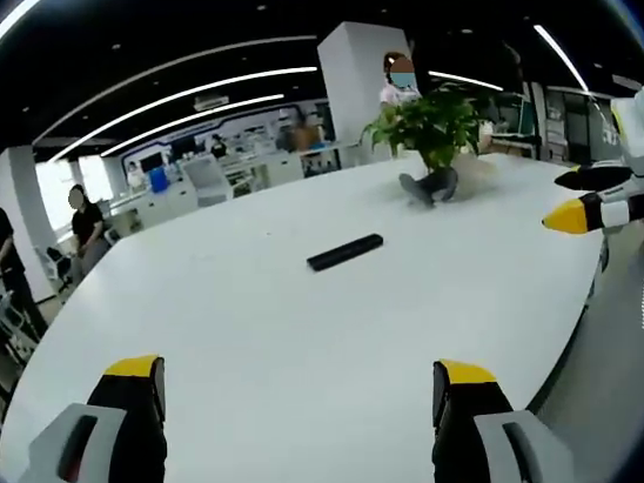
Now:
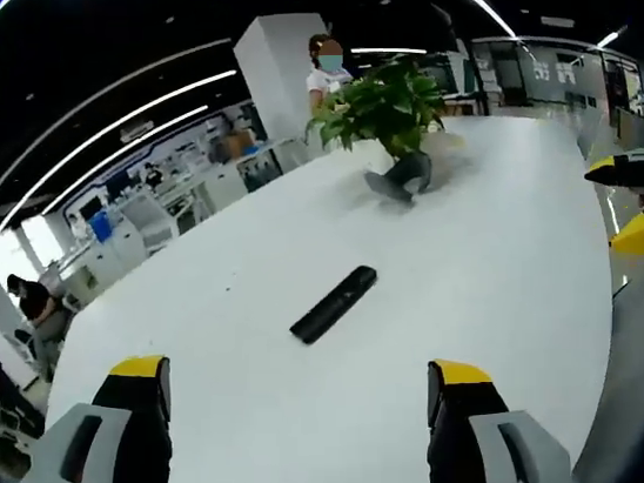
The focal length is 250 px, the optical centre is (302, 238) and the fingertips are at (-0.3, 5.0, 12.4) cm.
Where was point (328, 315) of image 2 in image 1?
[337, 257]
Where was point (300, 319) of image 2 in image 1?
[316, 255]
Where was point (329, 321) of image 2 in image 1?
[337, 260]
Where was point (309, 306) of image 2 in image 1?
[327, 250]
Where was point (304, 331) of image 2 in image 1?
[317, 262]
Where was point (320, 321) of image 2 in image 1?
[330, 258]
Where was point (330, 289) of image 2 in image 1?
[346, 243]
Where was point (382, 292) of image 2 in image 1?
[384, 254]
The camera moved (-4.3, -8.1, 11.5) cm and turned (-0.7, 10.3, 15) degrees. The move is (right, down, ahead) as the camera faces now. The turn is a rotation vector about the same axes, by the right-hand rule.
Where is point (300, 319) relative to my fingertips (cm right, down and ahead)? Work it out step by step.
Same point in image 1: (316, 255)
Lens distortion: small
Corrected for the turn = (316, 255) rotated by (0.7, -10.3, -15) degrees = (275, 254)
Parallax in y = 254 − 319 = -65 px
Pixels from centre = 254 − 238 = 16 px
Depth = (focal length × move down − pixels from centre × move ahead) / parallax = (250 × (-8.1) − 16 × 11.5) / (-65) = (-2025 − 184) / (-65) = -2209 / (-65) = 34.0 cm
Right of the camera ≈ -0.2 cm
Down from the camera ≈ 11.4 cm
Offset = (right, down, depth) − fingertips = (-0.2, 11.4, 34.0) − (-0.3, 5.0, 12.4) = (0.1, 6.4, 21.6) cm
Would closing now pinch that exact spot? no
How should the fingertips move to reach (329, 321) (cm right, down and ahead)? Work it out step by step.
Same point in image 1: (337, 260)
Lens distortion: small
Corrected for the turn = (337, 260) rotated by (0.7, -10.3, -15) degrees = (296, 253)
Parallax in y = 253 − 321 = -68 px
Pixels from centre = 253 − 238 = 15 px
Depth = (focal length × move down − pixels from centre × move ahead) / parallax = (250 × (-8.1) − 15 × 11.5) / (-68) = (-2025 − 172.5) / (-68) = -2197.5 / (-68) = 32.3 cm
Right of the camera ≈ 3.7 cm
Down from the camera ≈ 11.2 cm
Offset = (right, down, depth) − fingertips = (3.7, 11.2, 32.3) − (-0.3, 5.0, 12.4) = (4.0, 6.2, 19.9) cm
Would closing now pinch that exact spot? no
